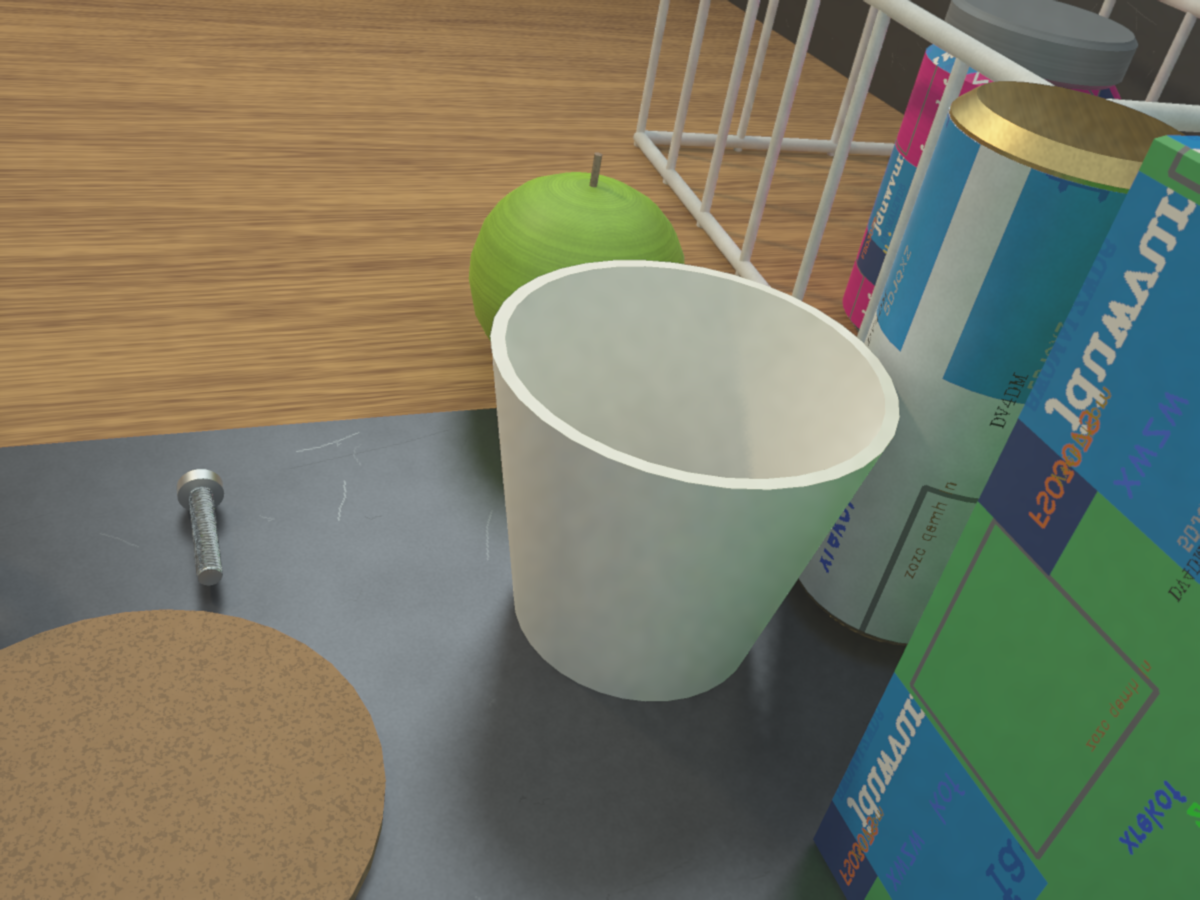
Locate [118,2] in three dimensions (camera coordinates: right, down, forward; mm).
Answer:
(-271, -252, 591)

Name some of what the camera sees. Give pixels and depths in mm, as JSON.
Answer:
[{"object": "bolt", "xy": [201, 507], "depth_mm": 264}, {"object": "can", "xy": [973, 327], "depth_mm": 220}]

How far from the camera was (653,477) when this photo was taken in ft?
0.633

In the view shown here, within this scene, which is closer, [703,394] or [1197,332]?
[1197,332]

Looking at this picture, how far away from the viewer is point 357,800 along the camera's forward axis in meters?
0.210

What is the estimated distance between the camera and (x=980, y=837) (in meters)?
0.175

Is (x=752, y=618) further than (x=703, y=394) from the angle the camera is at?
No

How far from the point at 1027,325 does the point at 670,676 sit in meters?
0.109

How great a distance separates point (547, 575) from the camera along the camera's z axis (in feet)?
0.756

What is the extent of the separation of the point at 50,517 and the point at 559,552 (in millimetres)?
137

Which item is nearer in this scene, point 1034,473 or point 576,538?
point 1034,473

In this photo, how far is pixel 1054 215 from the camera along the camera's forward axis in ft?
0.664

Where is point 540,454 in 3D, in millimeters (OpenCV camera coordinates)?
(-12, 1, 207)

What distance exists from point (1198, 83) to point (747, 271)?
0.788 feet

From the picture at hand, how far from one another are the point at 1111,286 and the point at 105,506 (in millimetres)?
238

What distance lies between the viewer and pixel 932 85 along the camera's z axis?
13.98 inches

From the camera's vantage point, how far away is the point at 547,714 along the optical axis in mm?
240

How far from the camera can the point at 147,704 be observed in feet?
0.723
